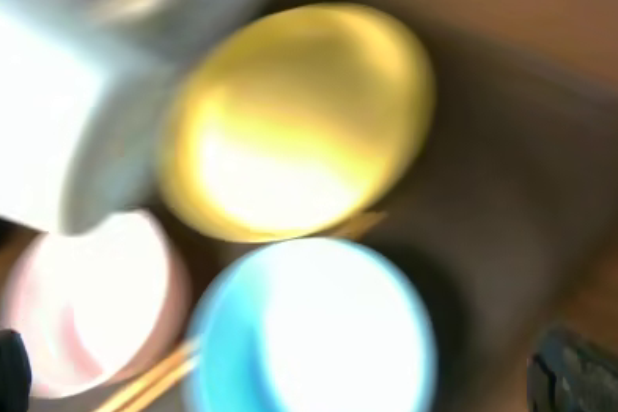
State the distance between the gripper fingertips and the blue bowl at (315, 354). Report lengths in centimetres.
Approximately 20.7 centimetres
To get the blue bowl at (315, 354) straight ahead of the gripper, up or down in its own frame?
Down
